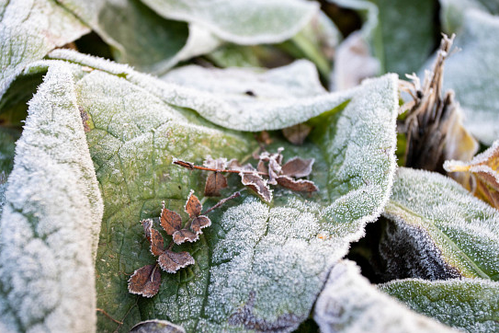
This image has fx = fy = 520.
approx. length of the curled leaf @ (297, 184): 0.7 inches
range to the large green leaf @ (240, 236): 8.2 inches
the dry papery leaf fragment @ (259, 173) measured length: 2.4 inches
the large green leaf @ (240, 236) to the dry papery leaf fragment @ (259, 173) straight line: 1.4 inches
